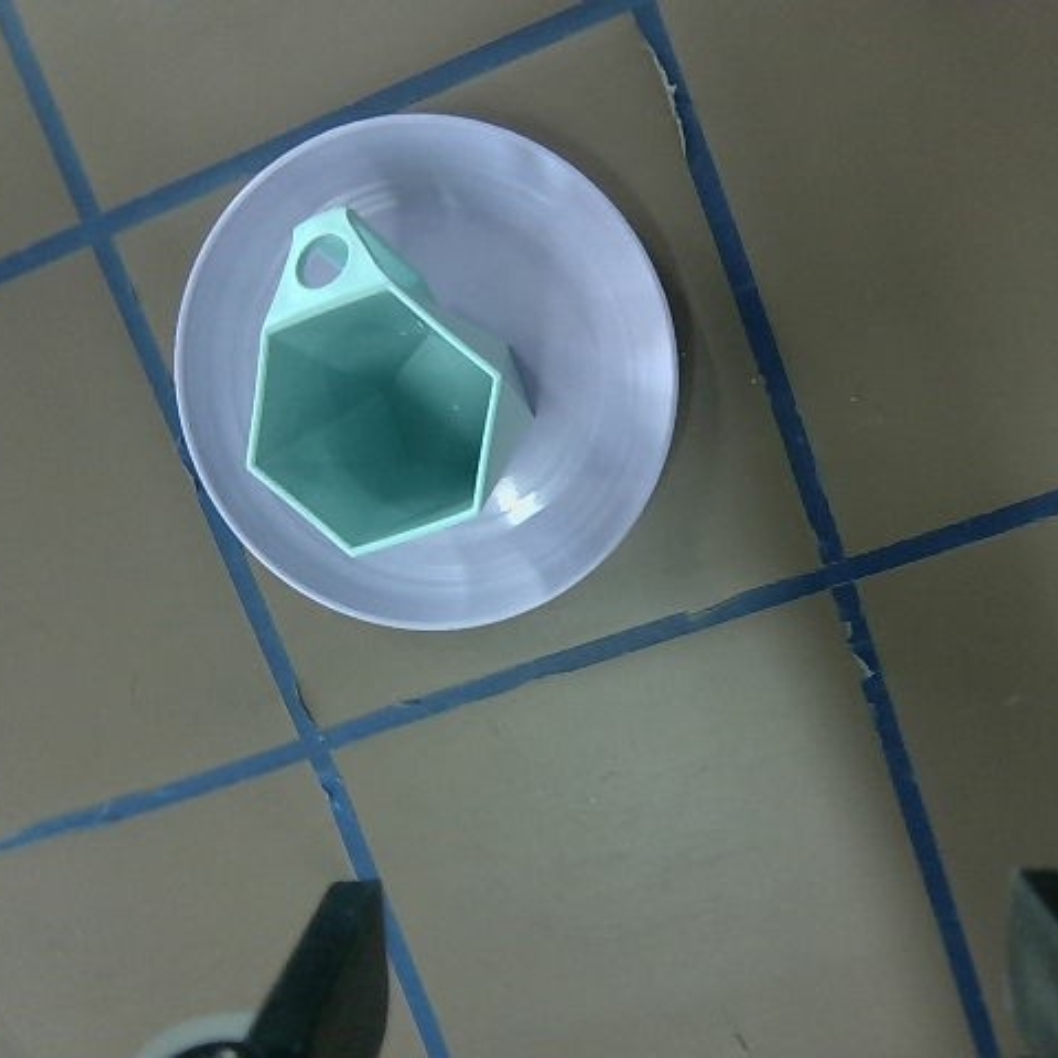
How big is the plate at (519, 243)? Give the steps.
Physical span: about 20.6 cm
Edges: (244, 190), (607, 553)
Apparent span = sqrt((607 - 244)^2 + (553 - 190)^2) = 513 px
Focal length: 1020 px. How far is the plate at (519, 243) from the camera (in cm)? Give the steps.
Depth = focal length * physical span / apparent span = 1020 * 20.6 / 513 = 41.0 cm
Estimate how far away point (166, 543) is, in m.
0.457
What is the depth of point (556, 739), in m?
0.453
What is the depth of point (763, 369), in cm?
41.4
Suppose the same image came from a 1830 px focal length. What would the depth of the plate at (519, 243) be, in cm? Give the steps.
Depth = focal length * physical span / apparent span = 1830 * 20.6 / 513 = 73.5 cm
